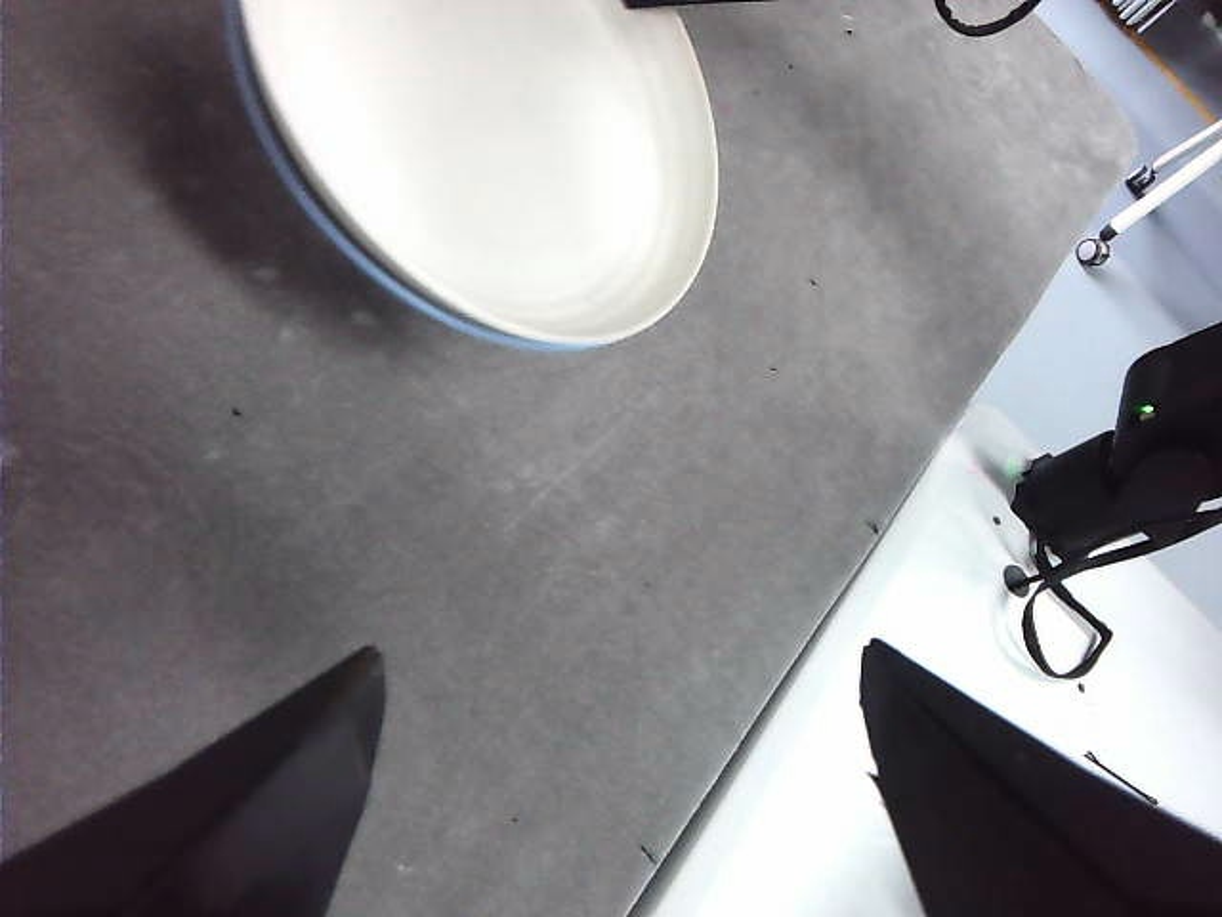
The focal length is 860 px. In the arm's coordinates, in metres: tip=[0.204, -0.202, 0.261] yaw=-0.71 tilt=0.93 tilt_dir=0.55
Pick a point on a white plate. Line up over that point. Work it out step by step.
White plate: pixel (480, 155)
Spot straight below the gripper: (380, 840)
Offset right in the image ≈ -0.007 m, ignoring height (the point only appears right of the landing spot because of the viewpoint)
Offset up in the image ≈ 0.247 m
Image right, in the arm's axes = (cos(yaw), sin(yaw)) = (cos(-0.71), sin(-0.71)) = (0.758, -0.652)
Image up, in the arm's axes = (-sin(yaw), cos(yaw)) = (0.652, 0.758)
Move = offset right × image right + offset up × image up = -0.007 × (0.758, -0.652) + 0.247 × (0.652, 0.758) = (0.156, 0.192) m
Goal = tip + move = (0.204, -0.202) + (0.156, 0.192) = (0.360, -0.010) m
Length of the move = √(0.156² + 0.192²) = 0.247 m
Lined up before moving (within 0.02 m)? 0.247 ≥ 0.02, so no
